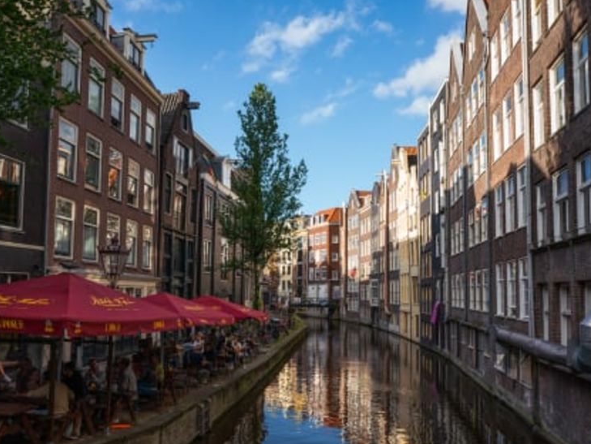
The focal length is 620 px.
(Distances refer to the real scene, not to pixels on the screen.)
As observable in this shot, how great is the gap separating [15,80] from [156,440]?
25.7 ft

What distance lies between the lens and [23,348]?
1980 cm

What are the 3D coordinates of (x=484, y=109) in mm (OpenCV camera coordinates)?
(8701, -5155, 28984)

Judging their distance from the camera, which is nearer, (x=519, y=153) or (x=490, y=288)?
(x=519, y=153)

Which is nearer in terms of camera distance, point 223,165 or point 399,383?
point 399,383

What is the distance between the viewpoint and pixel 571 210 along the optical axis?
16629 mm

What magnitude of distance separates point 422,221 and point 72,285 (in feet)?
143

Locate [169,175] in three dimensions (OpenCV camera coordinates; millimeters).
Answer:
(-7387, -2690, 35873)

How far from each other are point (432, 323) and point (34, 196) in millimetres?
29973

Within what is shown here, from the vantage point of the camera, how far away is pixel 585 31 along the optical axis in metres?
15.9

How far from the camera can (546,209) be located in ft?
62.4

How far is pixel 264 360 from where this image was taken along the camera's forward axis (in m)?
29.8

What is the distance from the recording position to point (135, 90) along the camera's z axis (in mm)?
30638

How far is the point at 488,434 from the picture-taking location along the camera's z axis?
18592 millimetres

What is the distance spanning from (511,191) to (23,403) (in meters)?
18.7

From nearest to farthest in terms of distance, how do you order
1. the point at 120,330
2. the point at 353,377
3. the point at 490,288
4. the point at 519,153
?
the point at 120,330
the point at 519,153
the point at 490,288
the point at 353,377

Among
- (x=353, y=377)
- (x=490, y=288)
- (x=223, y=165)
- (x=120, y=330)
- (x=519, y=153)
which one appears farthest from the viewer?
(x=223, y=165)

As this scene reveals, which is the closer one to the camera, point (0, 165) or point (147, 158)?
point (0, 165)

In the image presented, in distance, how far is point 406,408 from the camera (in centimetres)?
2290

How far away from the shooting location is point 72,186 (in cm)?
2387

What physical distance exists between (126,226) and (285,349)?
16.0 metres

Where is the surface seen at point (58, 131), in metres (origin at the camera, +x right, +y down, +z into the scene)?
(-8.90, -3.38, 22.99)

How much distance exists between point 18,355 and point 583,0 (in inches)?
764
